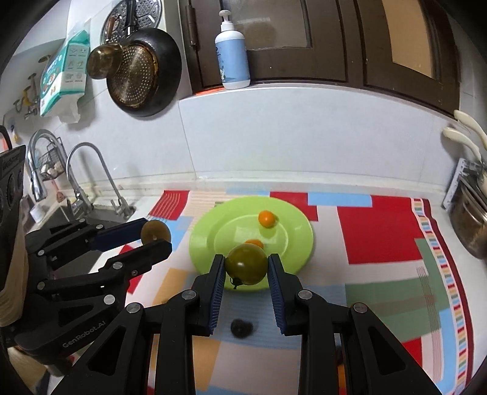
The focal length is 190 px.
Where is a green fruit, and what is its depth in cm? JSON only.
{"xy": [247, 263], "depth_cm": 10.4}
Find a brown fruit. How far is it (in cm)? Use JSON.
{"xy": [155, 231], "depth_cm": 13.5}
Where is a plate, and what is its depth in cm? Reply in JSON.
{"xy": [301, 240], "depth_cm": 30.2}
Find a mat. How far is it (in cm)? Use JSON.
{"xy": [380, 237], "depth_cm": 29.3}
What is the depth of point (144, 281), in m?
0.280
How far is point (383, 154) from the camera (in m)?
0.319
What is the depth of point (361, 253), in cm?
27.7
